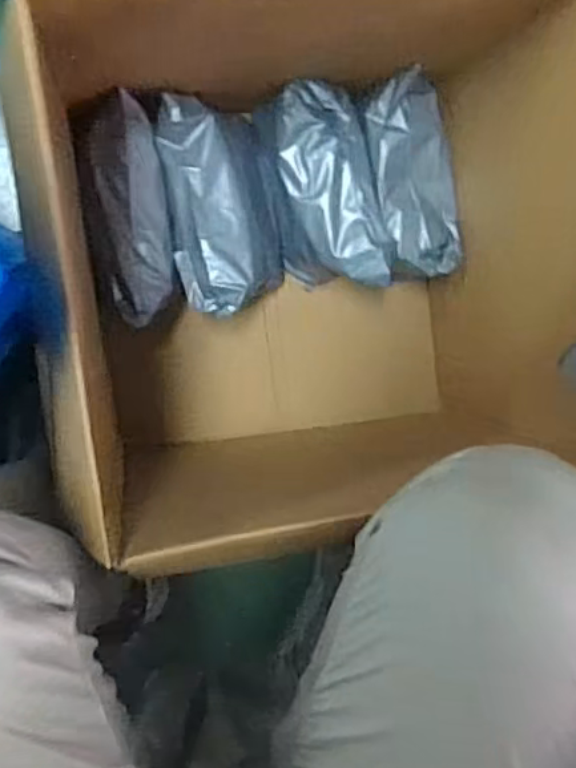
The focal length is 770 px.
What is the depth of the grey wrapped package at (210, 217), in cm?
73.3
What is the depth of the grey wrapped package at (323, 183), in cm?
74.8
